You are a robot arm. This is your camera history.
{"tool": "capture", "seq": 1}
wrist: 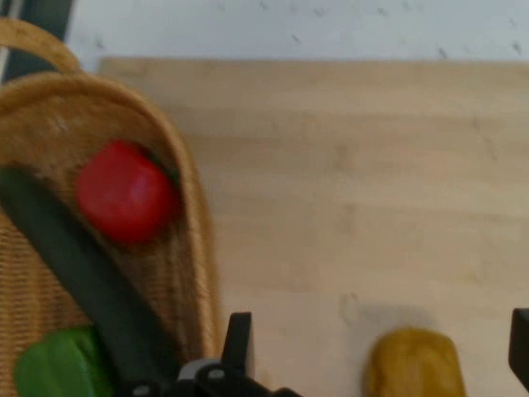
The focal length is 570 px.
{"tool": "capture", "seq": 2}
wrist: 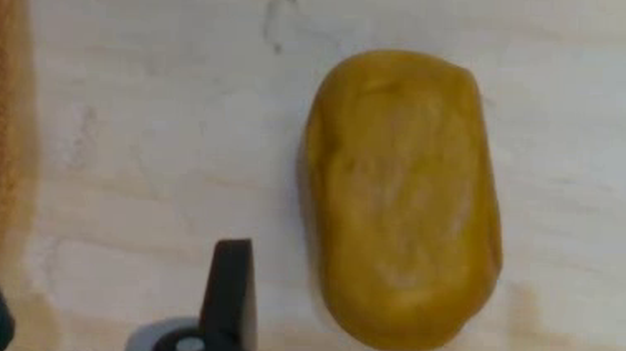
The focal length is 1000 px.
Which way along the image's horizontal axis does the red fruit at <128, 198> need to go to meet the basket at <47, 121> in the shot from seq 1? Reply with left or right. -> left
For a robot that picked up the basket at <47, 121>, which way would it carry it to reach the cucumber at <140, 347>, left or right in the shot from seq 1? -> right
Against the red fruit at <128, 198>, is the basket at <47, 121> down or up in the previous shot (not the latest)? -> up
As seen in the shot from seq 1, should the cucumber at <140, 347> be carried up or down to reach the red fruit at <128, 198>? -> up
